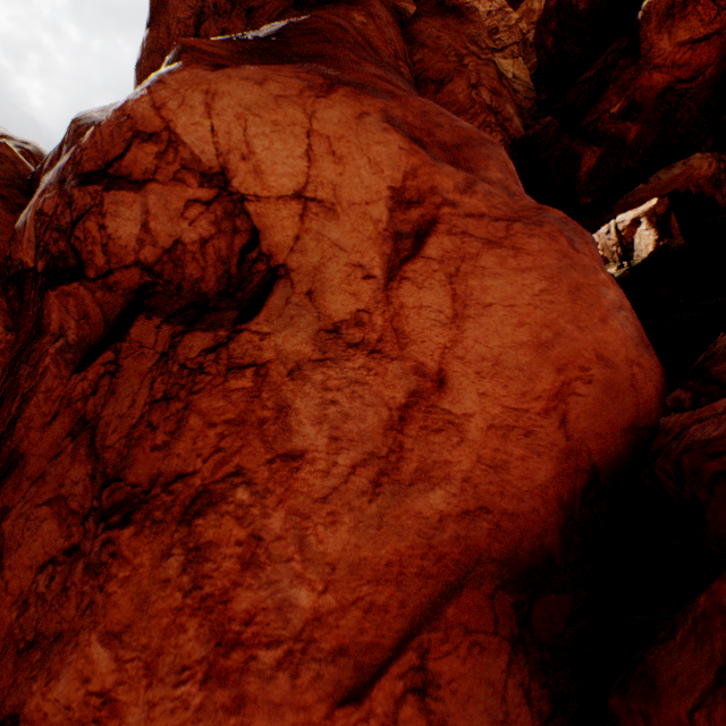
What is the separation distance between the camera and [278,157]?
7.54 meters

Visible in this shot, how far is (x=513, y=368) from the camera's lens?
6.65m

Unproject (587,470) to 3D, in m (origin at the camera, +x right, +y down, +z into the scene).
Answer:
(4.08, 1.95, 6.62)

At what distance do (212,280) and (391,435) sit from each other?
4.76 metres

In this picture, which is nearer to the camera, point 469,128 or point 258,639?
point 258,639

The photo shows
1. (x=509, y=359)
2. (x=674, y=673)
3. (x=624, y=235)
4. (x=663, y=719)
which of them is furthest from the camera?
(x=624, y=235)

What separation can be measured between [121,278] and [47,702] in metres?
6.78

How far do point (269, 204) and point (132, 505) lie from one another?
5.90m

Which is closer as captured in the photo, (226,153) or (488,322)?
(488,322)

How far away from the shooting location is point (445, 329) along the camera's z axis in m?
6.50

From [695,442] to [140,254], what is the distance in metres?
10.2

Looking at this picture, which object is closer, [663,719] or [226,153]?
[663,719]

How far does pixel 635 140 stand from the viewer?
53.9ft

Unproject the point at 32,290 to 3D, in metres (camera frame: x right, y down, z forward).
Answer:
(-7.59, -1.65, 8.34)

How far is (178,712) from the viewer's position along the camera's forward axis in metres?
4.08

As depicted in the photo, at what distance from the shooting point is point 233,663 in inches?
172

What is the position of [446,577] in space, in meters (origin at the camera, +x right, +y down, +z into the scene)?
(1.24, 3.19, 5.39)

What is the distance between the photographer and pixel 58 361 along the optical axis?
773 cm

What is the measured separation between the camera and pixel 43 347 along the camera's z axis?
26.1 feet

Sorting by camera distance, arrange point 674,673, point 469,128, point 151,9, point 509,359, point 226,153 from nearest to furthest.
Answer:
point 674,673, point 509,359, point 226,153, point 469,128, point 151,9

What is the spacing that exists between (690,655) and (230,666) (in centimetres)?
539

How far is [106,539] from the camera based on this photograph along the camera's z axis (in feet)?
17.0

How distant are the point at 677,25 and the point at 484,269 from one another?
620 inches
